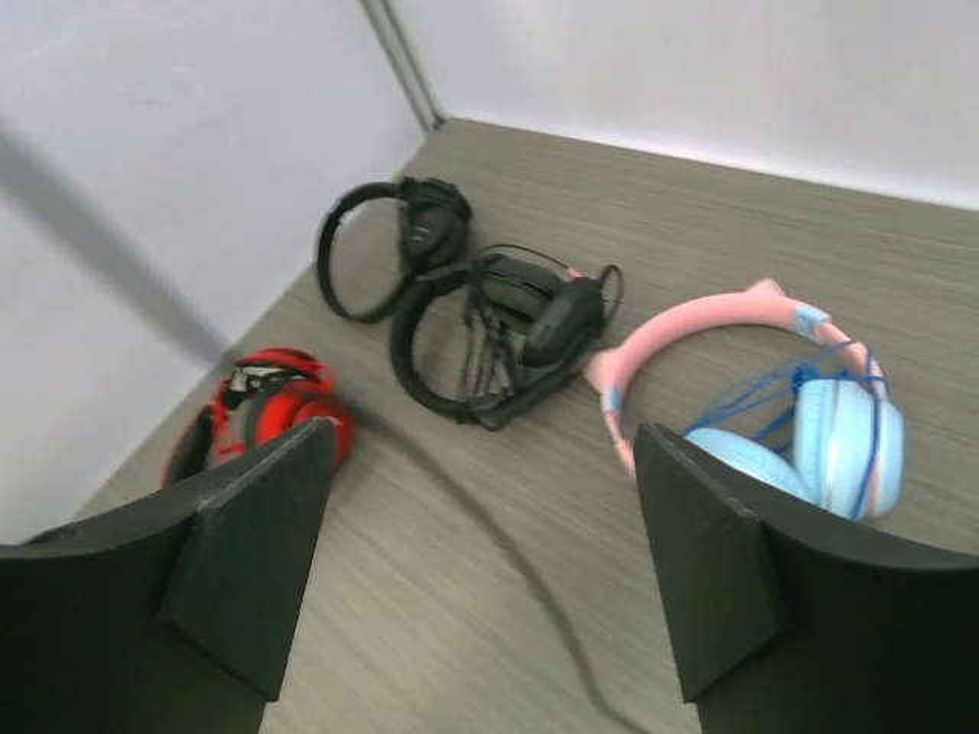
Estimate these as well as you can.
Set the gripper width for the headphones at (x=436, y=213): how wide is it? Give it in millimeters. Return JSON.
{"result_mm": 179}
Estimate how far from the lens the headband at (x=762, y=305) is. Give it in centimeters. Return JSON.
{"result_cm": 45.1}
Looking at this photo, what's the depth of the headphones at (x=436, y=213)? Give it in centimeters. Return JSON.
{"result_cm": 58.8}
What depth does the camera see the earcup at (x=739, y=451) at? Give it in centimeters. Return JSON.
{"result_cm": 34.4}
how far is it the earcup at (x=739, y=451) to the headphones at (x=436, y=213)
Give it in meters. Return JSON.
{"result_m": 0.372}
